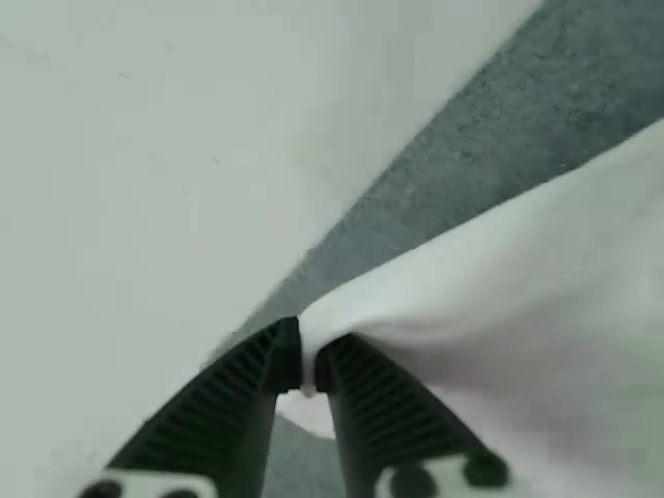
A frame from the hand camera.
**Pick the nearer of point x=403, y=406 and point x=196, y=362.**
Point x=403, y=406.

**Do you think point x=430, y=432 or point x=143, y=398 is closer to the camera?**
Point x=430, y=432.

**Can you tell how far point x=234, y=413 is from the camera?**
About 3.7 inches.

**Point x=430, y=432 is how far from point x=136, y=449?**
About 2.1 inches.

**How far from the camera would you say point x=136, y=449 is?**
About 3.3 inches.

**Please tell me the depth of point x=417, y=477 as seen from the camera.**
About 3.0 inches.

